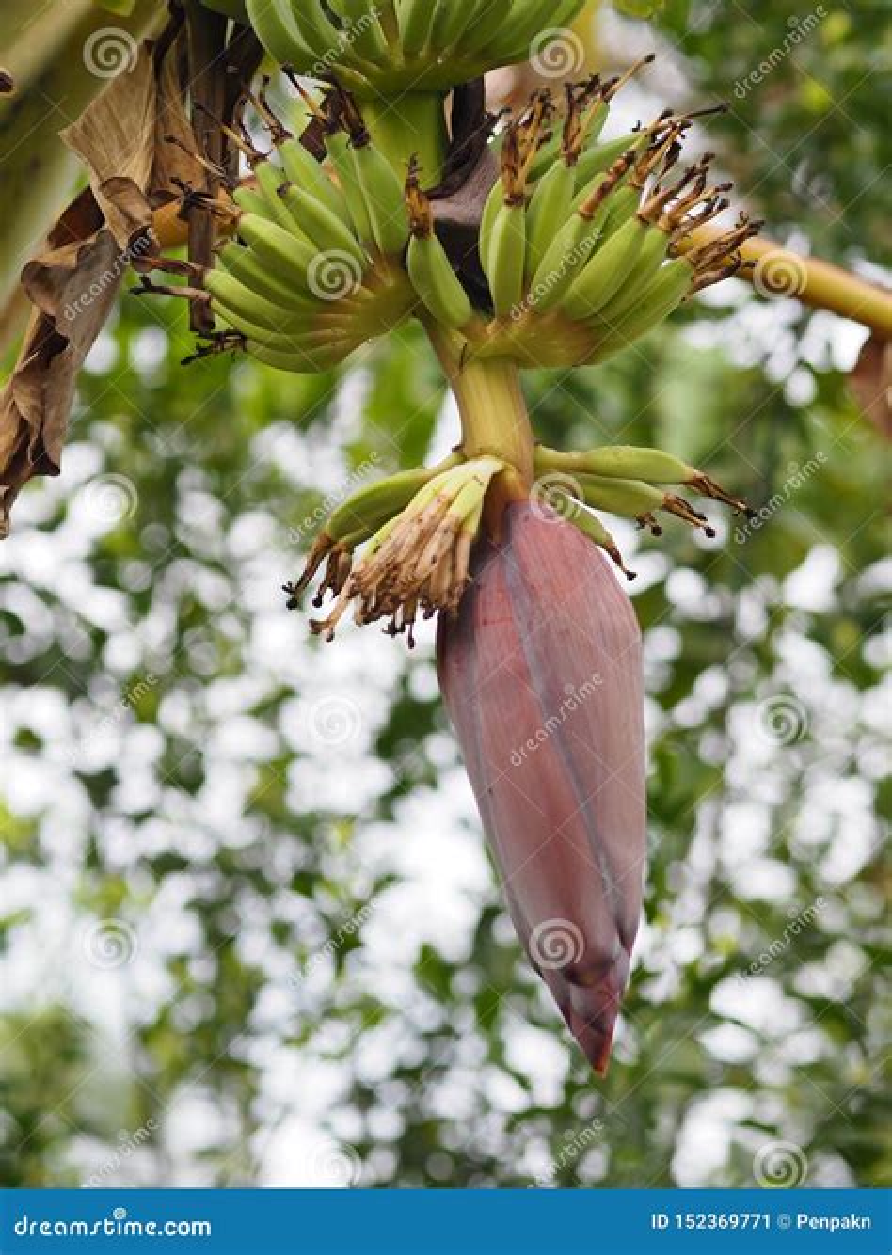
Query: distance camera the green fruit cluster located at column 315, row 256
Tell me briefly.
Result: 1.071 meters.
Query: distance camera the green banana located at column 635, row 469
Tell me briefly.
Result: 1.094 meters.
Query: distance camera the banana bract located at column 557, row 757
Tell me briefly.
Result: 0.965 meters.
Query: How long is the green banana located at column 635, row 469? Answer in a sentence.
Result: I'd say 0.094 meters.
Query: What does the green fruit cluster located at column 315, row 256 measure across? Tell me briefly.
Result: Just about 0.101 meters.
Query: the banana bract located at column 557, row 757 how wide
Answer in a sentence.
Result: My estimate is 0.069 meters.
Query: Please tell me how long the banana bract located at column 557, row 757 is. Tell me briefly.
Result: around 0.224 meters
